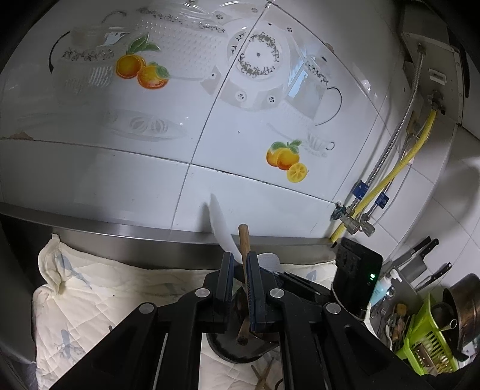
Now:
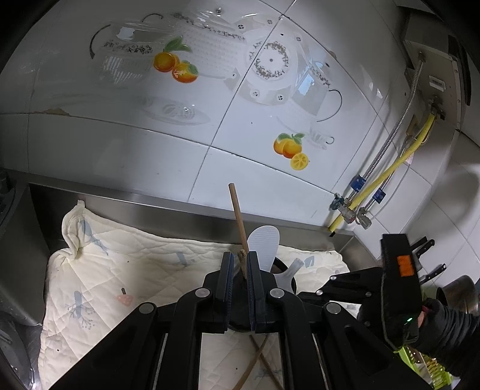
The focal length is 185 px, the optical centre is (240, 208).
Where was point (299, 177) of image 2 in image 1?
[297, 189]
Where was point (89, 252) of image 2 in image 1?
[73, 286]
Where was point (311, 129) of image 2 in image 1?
[309, 135]
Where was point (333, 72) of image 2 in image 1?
[331, 67]
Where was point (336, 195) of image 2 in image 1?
[337, 204]
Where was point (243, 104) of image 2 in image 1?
[227, 110]
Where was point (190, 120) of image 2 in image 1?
[164, 134]
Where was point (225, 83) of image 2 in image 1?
[203, 85]
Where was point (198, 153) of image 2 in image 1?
[177, 173]
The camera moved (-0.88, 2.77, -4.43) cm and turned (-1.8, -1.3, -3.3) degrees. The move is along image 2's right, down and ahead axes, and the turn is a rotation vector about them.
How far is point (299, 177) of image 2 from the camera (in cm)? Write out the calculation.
Same point in image 1: (297, 189)
Lens distortion: small
With the camera's turn undone = (297, 189) rotated by (1.8, 1.3, 3.3) degrees = (303, 186)
Disparity in y = 186 − 177 = 9 px, too small to triangulate
Estimated depth ≈ 37.3 cm
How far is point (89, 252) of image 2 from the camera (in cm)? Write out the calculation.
Same point in image 1: (73, 286)
Lens distortion: too large to triangulate
Estimated depth ≈ 23.9 cm
